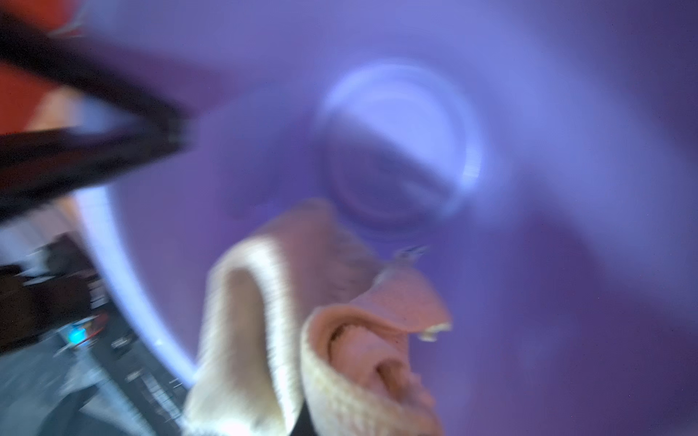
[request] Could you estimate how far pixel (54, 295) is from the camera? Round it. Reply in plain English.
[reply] 33 centimetres, roughly.
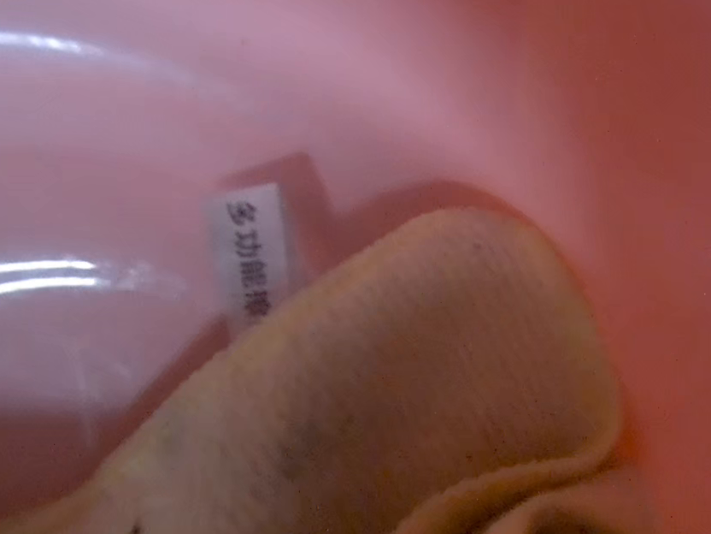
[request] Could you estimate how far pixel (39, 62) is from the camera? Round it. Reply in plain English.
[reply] 10 centimetres, roughly.
